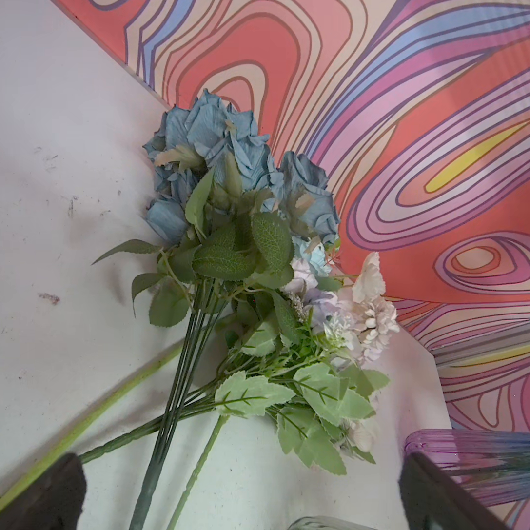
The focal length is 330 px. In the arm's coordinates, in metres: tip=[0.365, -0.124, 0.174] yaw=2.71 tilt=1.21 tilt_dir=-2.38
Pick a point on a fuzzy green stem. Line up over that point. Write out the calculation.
Fuzzy green stem: pixel (224, 417)
Where the gripper would land: (44, 501)
Offset right in the image ≈ 0.118 m
Offset up in the image ≈ 0.060 m
Image right, in the arm's axes = (cos(yaw), sin(yaw)) = (cos(2.71), sin(2.71)) = (-0.908, 0.418)
Image up, in the arm's axes = (-sin(yaw), cos(yaw)) = (-0.418, -0.908)
Move = offset right × image right + offset up × image up = 0.118 × (-0.908, 0.418) + 0.060 × (-0.418, -0.908) = (-0.132, -0.005) m
Target = tip + move = (0.365, -0.124) + (-0.132, -0.005) = (0.233, -0.129) m
Length of the move = √((-0.132)² + (-0.005)²) = 0.132 m
Lined up before moving (within 0.02 m)? 0.132 ≥ 0.02, so no
